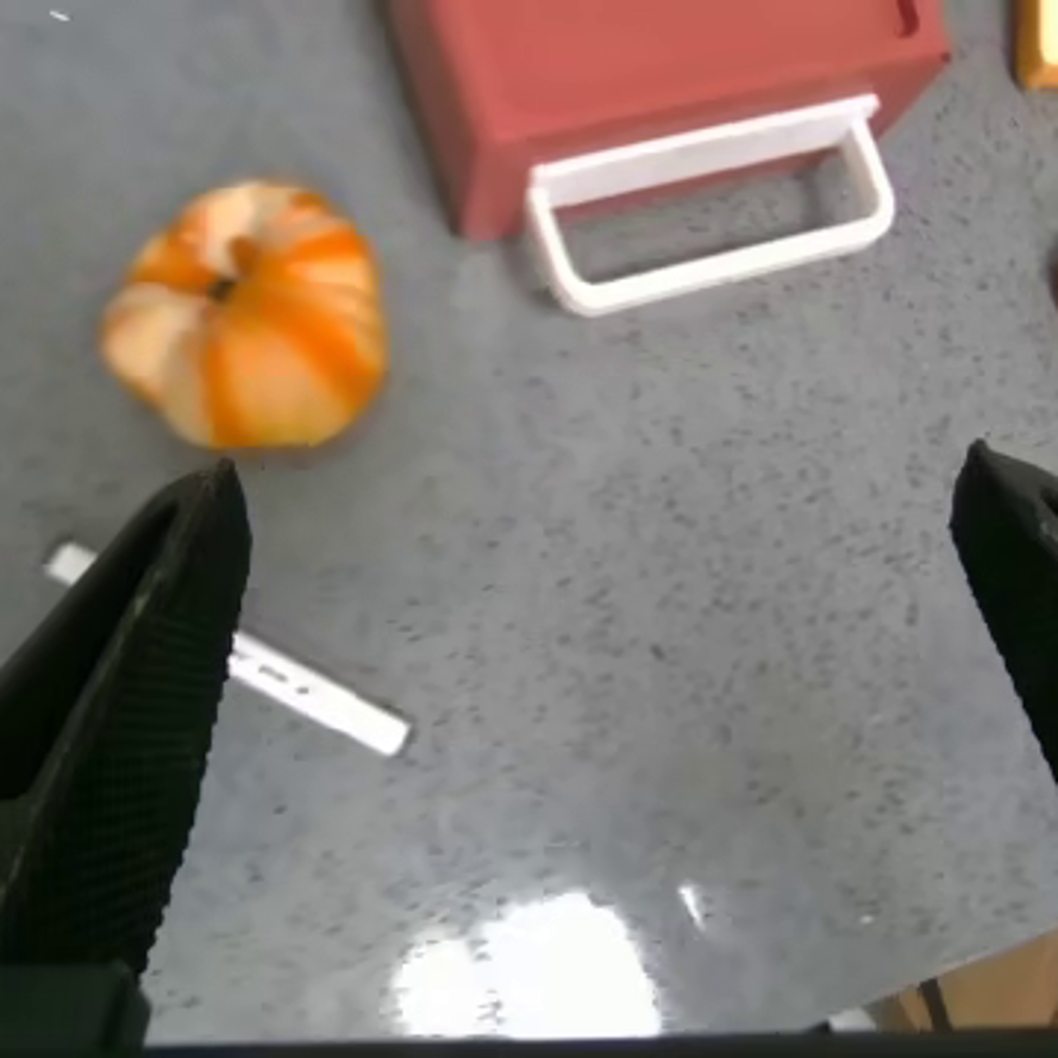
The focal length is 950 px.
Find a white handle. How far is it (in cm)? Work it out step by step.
Pixel: (606, 174)
Edges: (696, 133), (728, 280)
Apparent size = sqrt((728 - 696)^2 + (280 - 133)^2) = 150 px
Actual size ≈ 5.7 cm
Distance = focal length * actual size / apparent size = 950 * 5.7 / 150 = 36.1 cm
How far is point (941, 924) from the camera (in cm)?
38.5
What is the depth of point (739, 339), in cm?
41.4
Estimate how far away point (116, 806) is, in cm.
8.1
